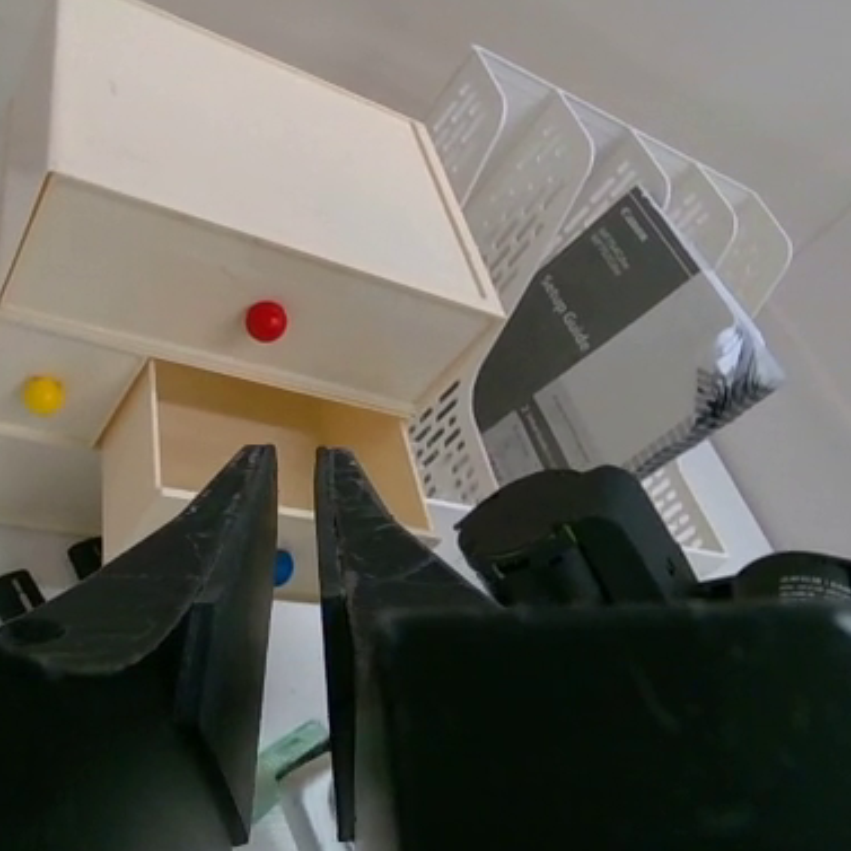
Q: To shove the red knob toward the middle of the image, which side of it do you press on, right or left?
A: Left
Q: Going by the picture, should the red knob be shifted left or right to make it more off-centre?
A: Left
